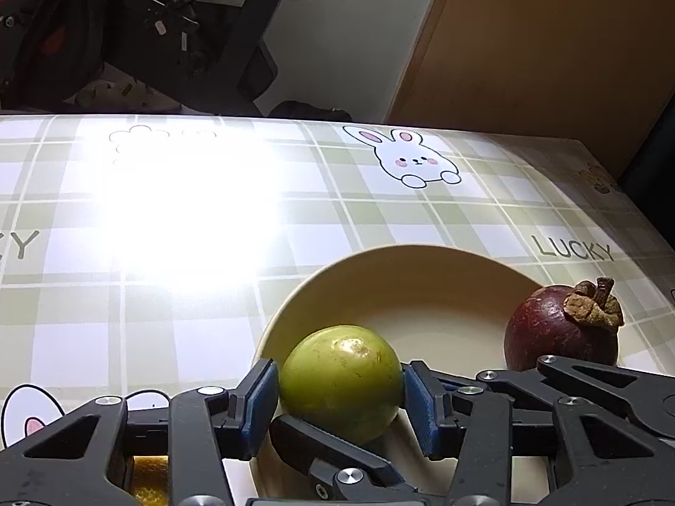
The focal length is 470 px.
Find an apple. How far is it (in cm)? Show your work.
Position in the image: (339, 380)
Endpoints: (289, 352), (399, 404)
Span in pixels = √((399 - 289)² + (404 - 352)²) = 122 px
Real span ≈ 4.1 cm
Distance = focal length × real span / span in pixels = 470 × 4.1 / 122 = 15.8 cm
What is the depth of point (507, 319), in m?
0.24
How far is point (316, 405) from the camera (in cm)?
14.4
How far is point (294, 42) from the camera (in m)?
1.11
